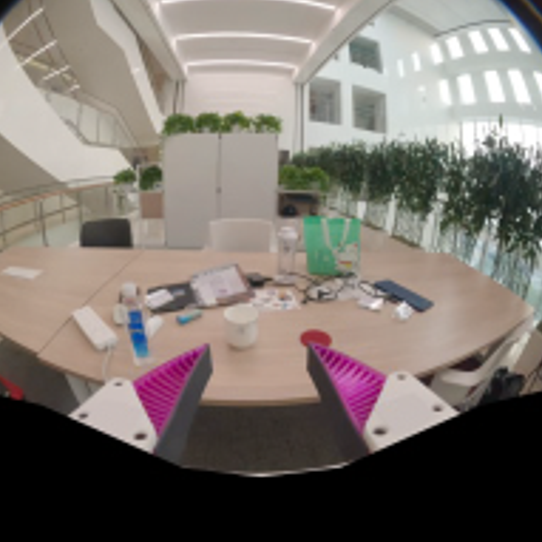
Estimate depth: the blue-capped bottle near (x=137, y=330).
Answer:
The depth is 50.8 cm.
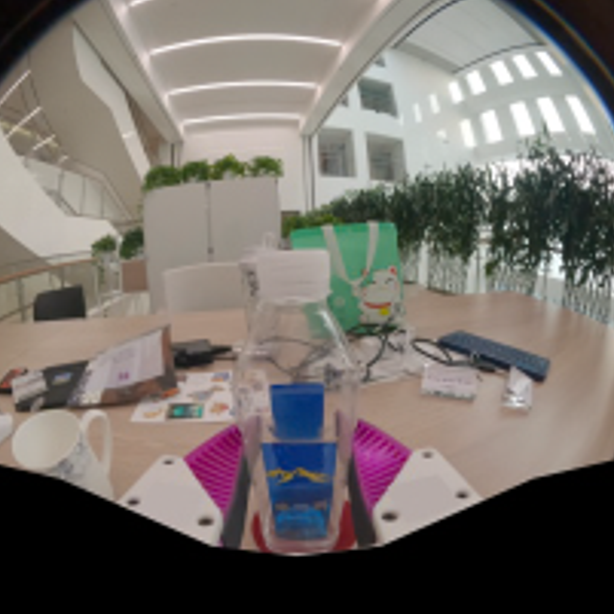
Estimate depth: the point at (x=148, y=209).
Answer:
The depth is 244.9 cm.
